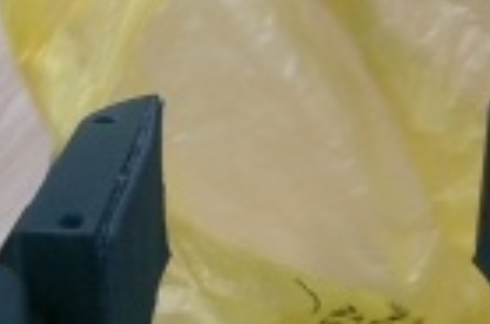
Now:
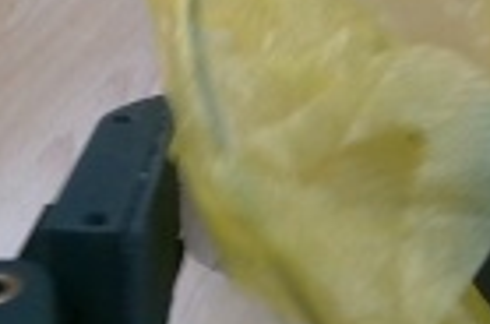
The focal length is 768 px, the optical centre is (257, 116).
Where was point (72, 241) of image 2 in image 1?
on the gripper
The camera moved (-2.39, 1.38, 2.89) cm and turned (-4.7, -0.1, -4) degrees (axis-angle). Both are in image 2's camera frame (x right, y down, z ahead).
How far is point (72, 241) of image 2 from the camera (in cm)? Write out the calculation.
Same point in image 1: it moves with the camera, so can't triangulate
Estimated depth ≈ 7.4 cm
